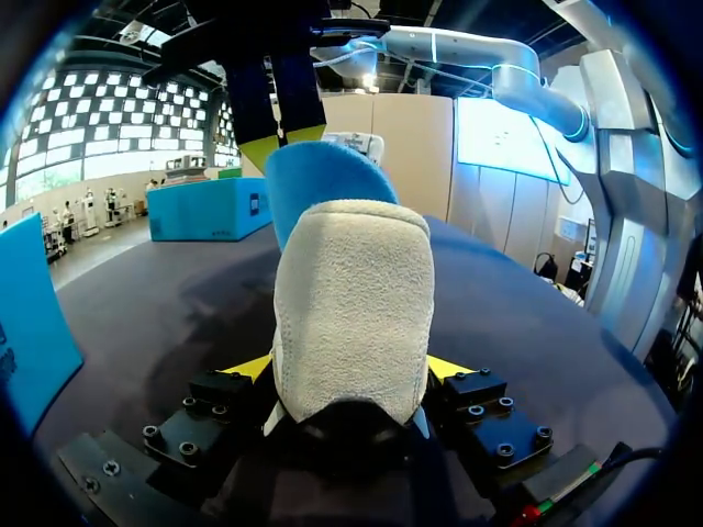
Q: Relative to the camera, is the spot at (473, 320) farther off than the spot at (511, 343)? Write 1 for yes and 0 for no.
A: 1
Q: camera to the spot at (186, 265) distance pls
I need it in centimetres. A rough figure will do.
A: 33
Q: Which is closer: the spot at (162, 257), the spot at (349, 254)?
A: spot at (349, 254)
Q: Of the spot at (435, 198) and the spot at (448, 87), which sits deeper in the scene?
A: spot at (448, 87)
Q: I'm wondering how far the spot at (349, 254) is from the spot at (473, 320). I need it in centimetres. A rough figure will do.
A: 22
